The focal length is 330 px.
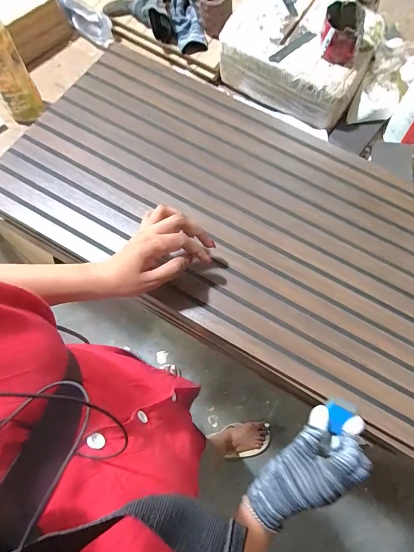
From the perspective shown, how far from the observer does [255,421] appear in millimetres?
1264

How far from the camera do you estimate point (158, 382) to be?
0.397m

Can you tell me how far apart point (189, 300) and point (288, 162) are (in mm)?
278

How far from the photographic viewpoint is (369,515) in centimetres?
103.5

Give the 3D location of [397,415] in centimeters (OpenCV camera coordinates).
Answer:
(24.2, 17.8, 37.7)

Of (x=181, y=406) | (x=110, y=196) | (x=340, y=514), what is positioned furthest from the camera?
(x=340, y=514)

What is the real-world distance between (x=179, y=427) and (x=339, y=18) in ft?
2.335

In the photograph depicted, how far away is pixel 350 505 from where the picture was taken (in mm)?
1061

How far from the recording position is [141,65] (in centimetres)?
67.1

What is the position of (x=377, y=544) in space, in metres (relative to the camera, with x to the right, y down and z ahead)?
(0.621, 0.980, 1.022)

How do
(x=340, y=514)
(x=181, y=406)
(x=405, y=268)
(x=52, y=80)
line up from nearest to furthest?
(x=181, y=406), (x=405, y=268), (x=52, y=80), (x=340, y=514)

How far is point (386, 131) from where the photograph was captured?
0.681 metres

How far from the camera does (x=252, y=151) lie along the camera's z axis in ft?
1.855

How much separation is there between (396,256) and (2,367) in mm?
492

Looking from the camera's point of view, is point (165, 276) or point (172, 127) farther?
point (172, 127)

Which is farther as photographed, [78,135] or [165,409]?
[78,135]

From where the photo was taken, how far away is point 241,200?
0.532 meters

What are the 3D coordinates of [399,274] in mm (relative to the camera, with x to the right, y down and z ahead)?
(281, 1, 462)

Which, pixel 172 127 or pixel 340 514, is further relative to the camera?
pixel 340 514

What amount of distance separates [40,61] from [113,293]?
0.733m

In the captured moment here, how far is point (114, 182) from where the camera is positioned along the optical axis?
0.554m

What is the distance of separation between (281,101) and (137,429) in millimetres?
678

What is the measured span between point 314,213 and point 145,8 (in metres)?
0.595
